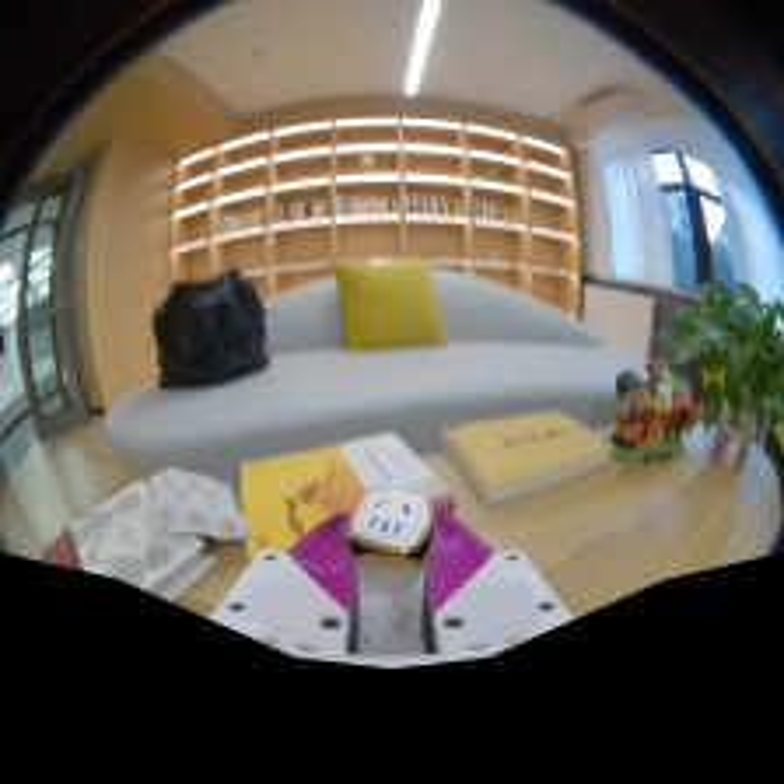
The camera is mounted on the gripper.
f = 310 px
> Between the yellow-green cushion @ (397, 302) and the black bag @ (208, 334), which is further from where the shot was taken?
The yellow-green cushion
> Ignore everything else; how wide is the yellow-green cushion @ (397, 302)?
Approximately 36.1 cm
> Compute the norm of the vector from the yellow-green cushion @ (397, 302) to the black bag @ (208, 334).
Approximately 67.2 cm
